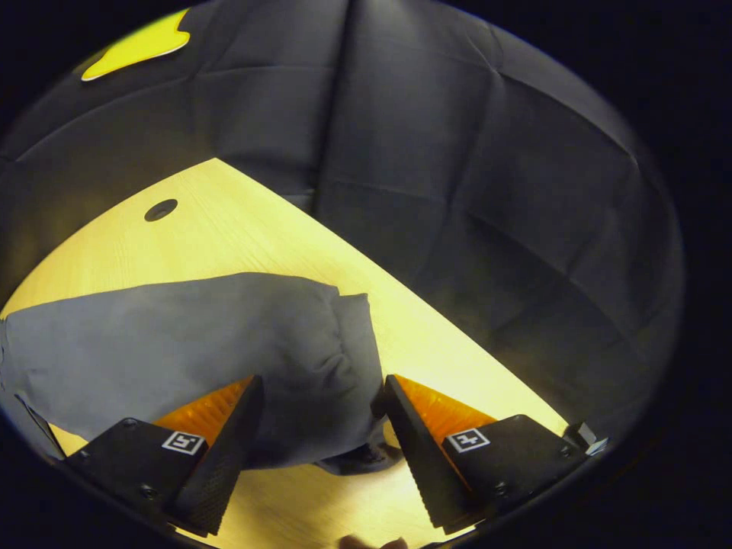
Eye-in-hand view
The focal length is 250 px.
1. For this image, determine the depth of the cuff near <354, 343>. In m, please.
0.165 m
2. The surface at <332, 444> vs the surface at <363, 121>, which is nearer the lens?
the surface at <332, 444>
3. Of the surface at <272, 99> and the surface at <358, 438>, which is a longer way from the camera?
the surface at <272, 99>
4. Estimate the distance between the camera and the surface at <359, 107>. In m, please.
0.351 m
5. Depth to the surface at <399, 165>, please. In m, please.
0.418 m
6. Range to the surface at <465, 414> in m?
0.094 m
